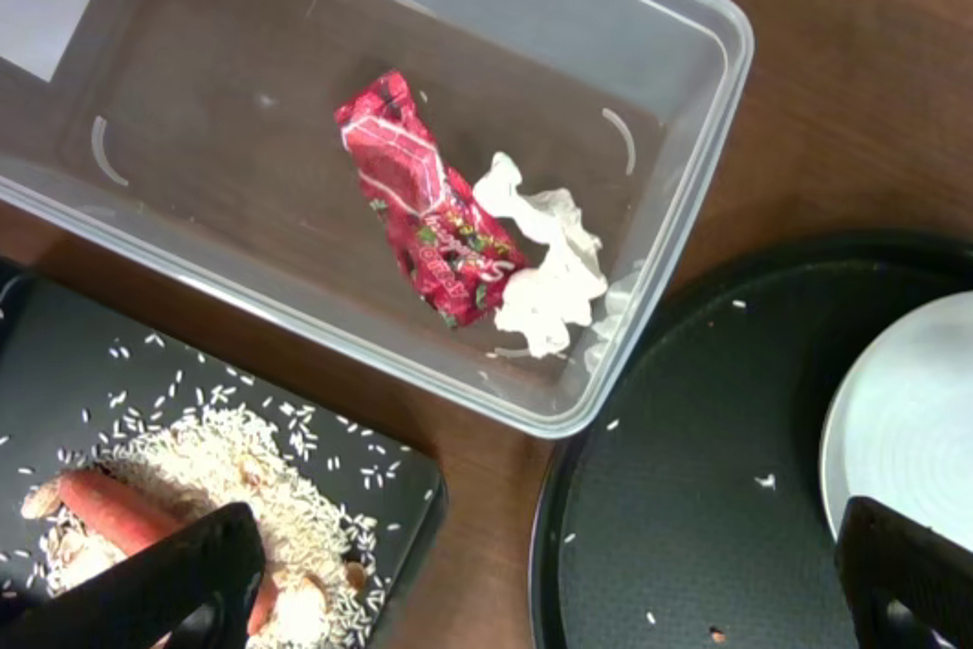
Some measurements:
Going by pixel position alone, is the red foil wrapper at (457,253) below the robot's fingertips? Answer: No.
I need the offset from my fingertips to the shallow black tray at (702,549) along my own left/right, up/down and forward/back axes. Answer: About 8.0 cm right, 17.7 cm down and 16.2 cm forward.
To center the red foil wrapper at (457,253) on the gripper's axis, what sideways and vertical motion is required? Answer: Aligning the claw with the red foil wrapper at (457,253) in the gripper frame takes 5.1 cm left and 3.3 cm down.
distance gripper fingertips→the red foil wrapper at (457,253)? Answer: I'd put it at 23.4 cm.
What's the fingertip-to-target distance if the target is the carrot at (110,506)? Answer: Around 29.9 cm, I'd say.
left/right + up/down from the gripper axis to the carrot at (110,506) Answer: In the tool frame, pointing the fingers straight at the carrot at (110,506) calls for a shift of 21.9 cm left and 13.8 cm down.
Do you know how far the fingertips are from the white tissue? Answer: Roughly 20.4 cm.
